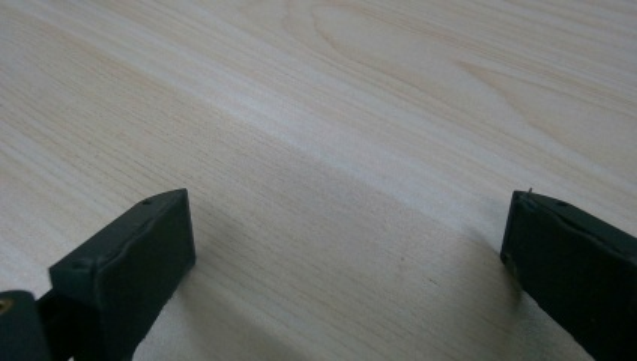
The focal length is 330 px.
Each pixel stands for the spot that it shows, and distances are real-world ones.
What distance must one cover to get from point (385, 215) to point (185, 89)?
0.09 metres

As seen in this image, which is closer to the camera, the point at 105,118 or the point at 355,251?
the point at 355,251

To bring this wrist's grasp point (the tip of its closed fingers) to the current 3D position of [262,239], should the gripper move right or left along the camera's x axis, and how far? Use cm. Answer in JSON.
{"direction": "left", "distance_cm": 2.6}

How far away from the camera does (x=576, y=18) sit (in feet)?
0.49

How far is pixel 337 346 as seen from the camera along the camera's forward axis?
0.09 metres

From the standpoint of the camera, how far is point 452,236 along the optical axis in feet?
0.34

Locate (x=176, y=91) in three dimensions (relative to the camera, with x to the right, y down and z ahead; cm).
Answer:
(-5.6, -3.6, 13.0)

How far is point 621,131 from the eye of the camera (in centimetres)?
12.0

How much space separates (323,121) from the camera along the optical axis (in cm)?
12.3

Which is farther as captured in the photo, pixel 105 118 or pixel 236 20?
pixel 236 20

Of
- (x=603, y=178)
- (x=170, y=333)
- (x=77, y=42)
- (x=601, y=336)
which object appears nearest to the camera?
(x=601, y=336)

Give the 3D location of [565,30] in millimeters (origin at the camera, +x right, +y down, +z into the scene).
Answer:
(111, -67, 145)

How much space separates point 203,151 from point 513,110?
4.62 inches

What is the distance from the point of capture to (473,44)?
0.14 m

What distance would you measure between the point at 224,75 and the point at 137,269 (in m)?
0.09

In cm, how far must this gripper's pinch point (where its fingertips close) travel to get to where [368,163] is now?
1.5

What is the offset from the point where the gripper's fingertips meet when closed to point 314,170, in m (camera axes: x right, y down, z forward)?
(-0.010, -0.010, 0.001)

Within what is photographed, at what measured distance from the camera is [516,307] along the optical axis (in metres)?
0.09

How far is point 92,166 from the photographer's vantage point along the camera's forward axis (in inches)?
4.50

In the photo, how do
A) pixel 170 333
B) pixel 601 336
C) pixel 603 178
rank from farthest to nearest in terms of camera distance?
1. pixel 603 178
2. pixel 170 333
3. pixel 601 336

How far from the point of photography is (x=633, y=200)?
0.352 ft

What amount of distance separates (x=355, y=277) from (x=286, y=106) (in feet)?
0.22

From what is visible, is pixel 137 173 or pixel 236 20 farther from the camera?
pixel 236 20

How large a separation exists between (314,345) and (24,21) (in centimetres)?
18.7

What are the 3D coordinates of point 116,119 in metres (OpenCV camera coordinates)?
(-0.077, -0.023, 0.123)

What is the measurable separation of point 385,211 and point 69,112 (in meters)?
0.12

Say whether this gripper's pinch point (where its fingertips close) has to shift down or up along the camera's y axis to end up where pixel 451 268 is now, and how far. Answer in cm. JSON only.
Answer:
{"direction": "down", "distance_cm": 2.0}
